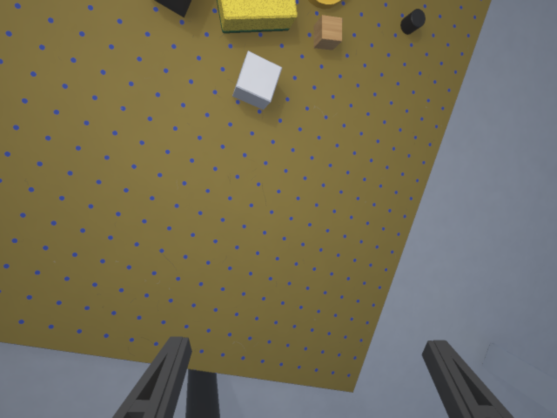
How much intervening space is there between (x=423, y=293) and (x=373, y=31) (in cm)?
130.9

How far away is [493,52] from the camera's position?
1.34m

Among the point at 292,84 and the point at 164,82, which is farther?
the point at 292,84

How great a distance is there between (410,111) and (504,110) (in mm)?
1344

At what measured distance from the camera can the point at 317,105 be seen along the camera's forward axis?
41.1 cm

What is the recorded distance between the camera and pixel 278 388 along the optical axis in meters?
1.23

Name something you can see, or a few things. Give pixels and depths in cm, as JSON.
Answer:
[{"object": "block", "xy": [327, 32], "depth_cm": 37.3}, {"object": "cylinder", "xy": [412, 22], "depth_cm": 41.0}, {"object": "cube", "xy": [257, 81], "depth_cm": 34.1}]

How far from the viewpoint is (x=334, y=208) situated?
43.6 cm

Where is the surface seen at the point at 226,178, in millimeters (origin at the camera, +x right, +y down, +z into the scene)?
(-71, -42, 388)

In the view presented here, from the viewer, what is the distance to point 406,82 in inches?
17.54

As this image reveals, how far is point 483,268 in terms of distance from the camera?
1474mm

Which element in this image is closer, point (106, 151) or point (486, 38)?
point (106, 151)

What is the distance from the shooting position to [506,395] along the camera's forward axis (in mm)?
1632

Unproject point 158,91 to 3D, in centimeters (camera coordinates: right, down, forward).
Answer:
(-14.9, -14.6, 35.4)

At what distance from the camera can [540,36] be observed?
4.608 ft

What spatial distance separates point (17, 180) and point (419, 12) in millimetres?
570

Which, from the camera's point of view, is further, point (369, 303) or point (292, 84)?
point (369, 303)

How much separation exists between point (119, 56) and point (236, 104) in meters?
0.15
